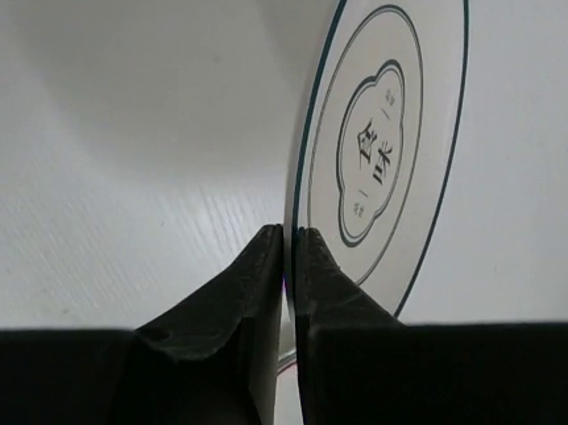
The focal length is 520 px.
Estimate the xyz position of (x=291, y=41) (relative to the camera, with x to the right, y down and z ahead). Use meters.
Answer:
(0.005, -0.101, 0.298)

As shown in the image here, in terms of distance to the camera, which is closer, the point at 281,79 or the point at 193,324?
the point at 193,324

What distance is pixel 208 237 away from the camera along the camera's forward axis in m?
0.314

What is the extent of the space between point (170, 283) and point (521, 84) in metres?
0.304

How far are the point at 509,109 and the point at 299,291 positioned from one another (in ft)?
1.188

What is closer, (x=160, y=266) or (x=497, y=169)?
(x=160, y=266)

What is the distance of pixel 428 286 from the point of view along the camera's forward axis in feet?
1.382

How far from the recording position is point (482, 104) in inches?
15.08

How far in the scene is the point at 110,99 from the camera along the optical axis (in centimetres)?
26.2

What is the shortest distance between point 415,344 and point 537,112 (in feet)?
1.443

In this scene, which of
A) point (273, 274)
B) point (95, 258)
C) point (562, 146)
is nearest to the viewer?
point (273, 274)

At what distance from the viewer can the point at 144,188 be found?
0.287 metres

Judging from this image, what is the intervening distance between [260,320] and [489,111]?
35.4 cm

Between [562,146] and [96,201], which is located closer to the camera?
[96,201]

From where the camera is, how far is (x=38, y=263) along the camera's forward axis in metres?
0.276

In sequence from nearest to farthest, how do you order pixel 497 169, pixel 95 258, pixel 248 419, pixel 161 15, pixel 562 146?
pixel 248 419 < pixel 161 15 < pixel 95 258 < pixel 497 169 < pixel 562 146

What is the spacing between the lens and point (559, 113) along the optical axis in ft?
1.398

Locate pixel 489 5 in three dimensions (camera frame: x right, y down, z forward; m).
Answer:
(0.148, -0.149, 0.355)

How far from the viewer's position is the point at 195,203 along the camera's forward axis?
0.303 m

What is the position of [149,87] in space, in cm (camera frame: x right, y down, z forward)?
(-7.0, -6.6, 26.9)

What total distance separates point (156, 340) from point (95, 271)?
236 millimetres

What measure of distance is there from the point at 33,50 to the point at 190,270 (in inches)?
5.79

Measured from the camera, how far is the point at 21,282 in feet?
0.902
